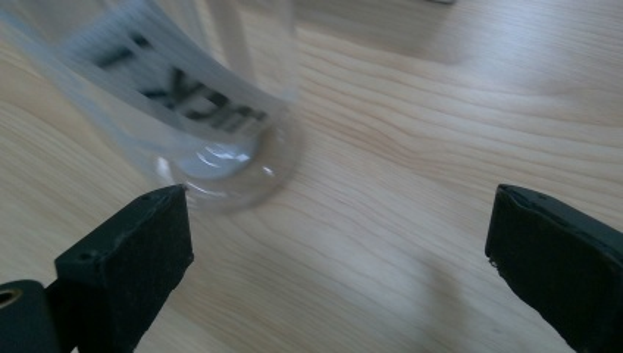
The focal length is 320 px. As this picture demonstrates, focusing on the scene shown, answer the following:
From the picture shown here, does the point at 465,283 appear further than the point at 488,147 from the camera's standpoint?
No

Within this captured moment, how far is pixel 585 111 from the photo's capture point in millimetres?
150

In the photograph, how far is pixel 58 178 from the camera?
153 millimetres

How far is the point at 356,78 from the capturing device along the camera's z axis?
16.7 cm

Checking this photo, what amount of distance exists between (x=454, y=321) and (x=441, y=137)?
0.078 m

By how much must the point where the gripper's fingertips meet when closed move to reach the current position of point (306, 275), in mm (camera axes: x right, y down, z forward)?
(-11, 31, 7)

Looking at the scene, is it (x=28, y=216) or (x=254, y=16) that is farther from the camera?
(x=254, y=16)

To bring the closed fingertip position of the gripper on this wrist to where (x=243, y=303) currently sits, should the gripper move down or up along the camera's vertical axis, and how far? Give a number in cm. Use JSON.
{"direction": "down", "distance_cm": 4.0}

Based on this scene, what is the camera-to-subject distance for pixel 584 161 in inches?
5.38

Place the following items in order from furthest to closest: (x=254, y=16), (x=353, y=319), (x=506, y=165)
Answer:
1. (x=254, y=16)
2. (x=506, y=165)
3. (x=353, y=319)

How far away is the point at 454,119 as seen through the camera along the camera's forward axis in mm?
151

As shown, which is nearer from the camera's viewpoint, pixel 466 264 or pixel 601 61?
pixel 466 264

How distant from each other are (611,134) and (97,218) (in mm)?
234

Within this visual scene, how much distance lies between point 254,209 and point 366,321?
0.061 m

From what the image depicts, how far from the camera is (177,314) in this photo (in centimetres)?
11.5

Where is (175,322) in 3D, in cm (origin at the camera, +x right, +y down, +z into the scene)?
(-4.8, 5.2, 11.3)

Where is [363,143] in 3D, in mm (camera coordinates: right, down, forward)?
(24, -15, 146)

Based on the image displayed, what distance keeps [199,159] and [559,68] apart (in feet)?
0.612

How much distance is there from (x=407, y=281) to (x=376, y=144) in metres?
0.060

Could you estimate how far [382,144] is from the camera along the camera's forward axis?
0.145 m

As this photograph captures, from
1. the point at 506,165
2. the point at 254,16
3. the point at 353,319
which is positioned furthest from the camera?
the point at 254,16

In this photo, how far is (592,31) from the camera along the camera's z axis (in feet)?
0.578

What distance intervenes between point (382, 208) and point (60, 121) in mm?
173

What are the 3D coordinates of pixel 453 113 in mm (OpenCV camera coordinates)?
(68, -30, 152)

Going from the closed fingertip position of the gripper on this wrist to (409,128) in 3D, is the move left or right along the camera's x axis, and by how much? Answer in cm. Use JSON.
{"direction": "right", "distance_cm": 3.7}

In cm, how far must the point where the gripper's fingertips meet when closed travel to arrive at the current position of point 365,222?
2.3

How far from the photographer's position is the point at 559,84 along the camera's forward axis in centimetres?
15.9
